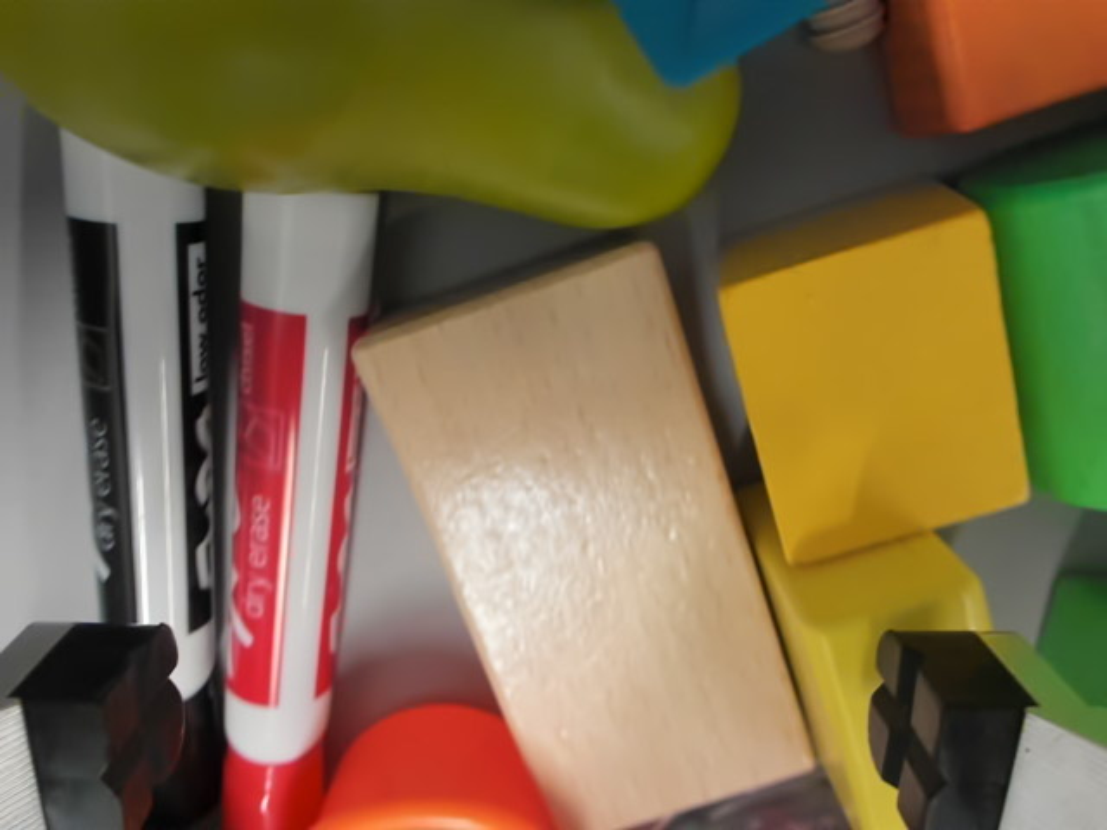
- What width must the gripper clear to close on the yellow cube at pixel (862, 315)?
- approx. 33 millimeters
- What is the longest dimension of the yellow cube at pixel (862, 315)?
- approx. 47 millimeters
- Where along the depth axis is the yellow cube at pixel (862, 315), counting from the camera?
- approx. 109 millimeters
